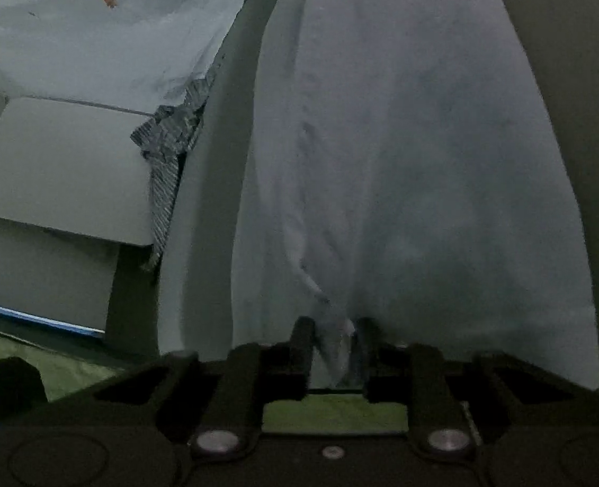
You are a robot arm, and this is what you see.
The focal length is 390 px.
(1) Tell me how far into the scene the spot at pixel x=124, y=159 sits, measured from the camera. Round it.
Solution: 97 cm
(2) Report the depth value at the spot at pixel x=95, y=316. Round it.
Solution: 97 cm
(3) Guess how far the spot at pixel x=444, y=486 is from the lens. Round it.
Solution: 4 cm
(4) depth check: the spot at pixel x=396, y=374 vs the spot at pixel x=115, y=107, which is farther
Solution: the spot at pixel x=115, y=107
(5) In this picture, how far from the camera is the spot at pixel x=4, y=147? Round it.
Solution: 87 cm
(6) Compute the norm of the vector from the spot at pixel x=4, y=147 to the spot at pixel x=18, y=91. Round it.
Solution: 22 cm
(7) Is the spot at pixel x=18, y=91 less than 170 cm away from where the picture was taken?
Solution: yes
